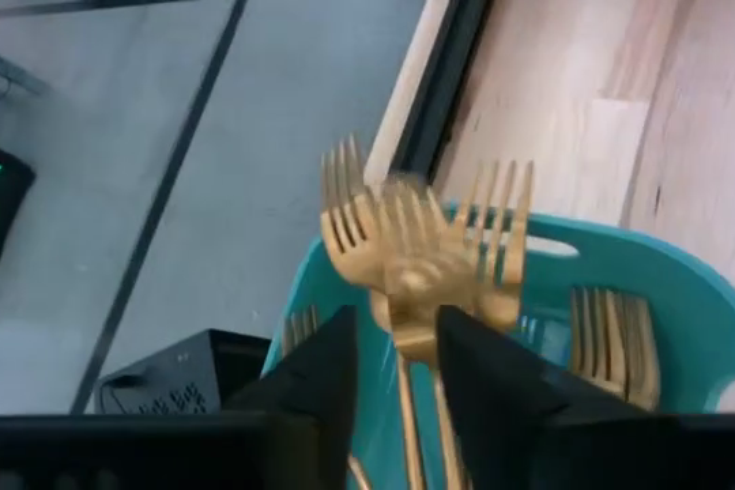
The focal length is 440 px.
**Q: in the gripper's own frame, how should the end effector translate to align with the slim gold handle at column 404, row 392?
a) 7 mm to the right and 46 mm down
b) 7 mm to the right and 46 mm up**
a

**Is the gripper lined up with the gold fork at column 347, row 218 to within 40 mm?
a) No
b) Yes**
b

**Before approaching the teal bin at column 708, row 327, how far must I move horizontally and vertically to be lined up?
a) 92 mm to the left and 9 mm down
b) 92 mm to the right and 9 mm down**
b

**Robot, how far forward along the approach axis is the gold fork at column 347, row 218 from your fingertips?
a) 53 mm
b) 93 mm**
a

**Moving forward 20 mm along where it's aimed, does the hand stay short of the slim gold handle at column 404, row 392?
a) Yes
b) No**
a

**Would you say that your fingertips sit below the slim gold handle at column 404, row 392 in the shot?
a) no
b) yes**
a

